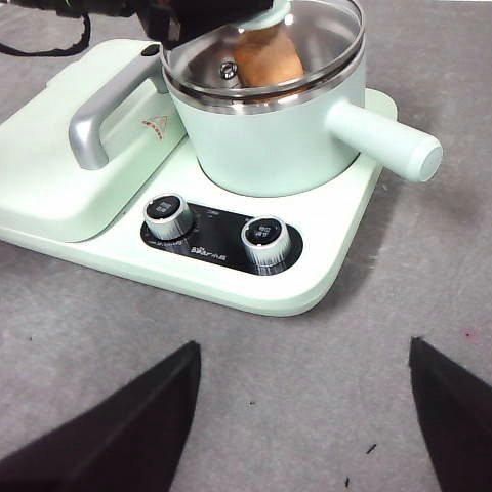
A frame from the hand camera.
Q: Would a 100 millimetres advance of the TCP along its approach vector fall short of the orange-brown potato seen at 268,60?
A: Yes
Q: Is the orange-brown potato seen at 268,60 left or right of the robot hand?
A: It's left for the orange-brown potato seen at 268,60.
